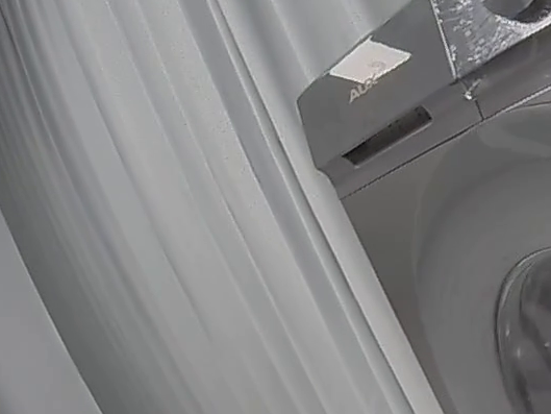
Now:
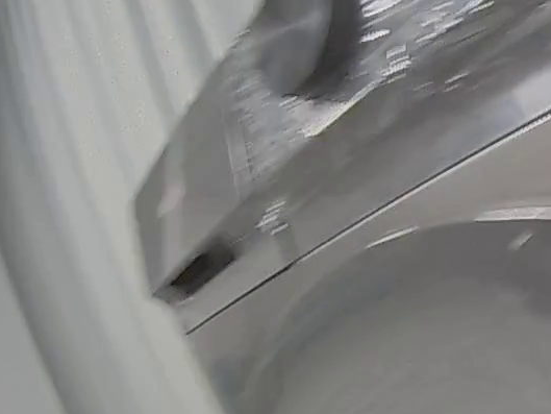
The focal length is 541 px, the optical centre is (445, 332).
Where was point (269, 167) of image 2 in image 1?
[477, 59]
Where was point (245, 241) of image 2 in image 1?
[441, 109]
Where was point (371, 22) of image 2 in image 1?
out of view
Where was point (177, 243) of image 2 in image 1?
[366, 119]
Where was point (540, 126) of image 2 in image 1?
out of view
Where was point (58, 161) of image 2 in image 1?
[79, 107]
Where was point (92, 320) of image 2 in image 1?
[114, 261]
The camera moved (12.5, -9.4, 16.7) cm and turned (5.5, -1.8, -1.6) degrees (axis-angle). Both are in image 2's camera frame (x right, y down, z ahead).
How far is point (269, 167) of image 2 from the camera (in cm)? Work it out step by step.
In image 1: (477, 59)
Lens distortion: too large to triangulate
Depth by eye ≈ 24.2 cm
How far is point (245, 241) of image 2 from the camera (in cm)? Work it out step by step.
In image 1: (441, 109)
Lens distortion: too large to triangulate
Depth by eye ≈ 28.2 cm
